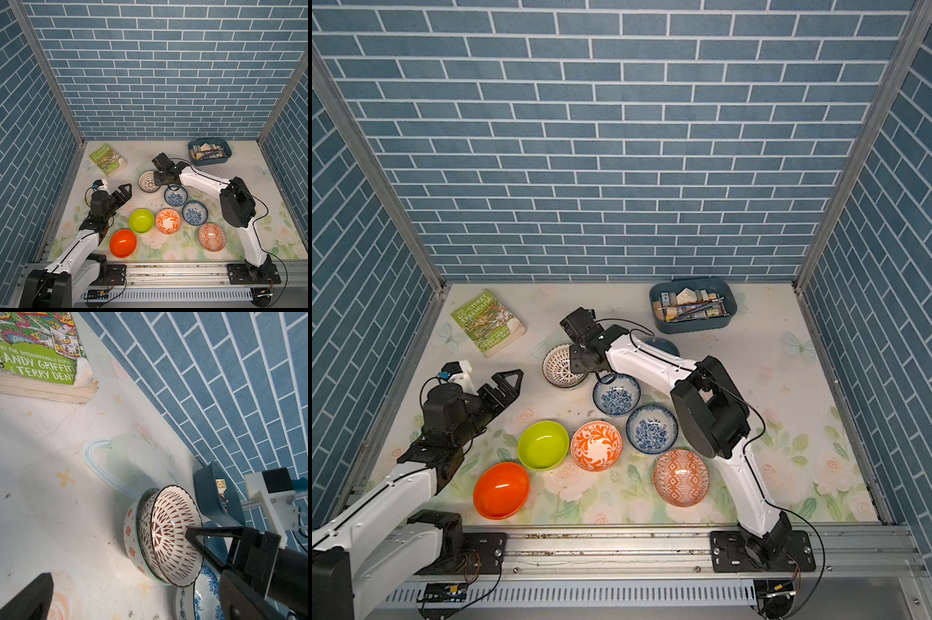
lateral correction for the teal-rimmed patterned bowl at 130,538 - left by 0.4 cm
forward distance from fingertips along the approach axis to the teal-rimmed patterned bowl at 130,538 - 8.7 cm
